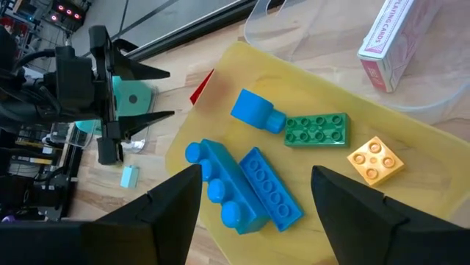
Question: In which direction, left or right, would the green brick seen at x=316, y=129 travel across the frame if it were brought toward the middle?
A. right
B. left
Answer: B.

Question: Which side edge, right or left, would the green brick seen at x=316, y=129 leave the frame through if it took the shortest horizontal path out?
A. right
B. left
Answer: A.

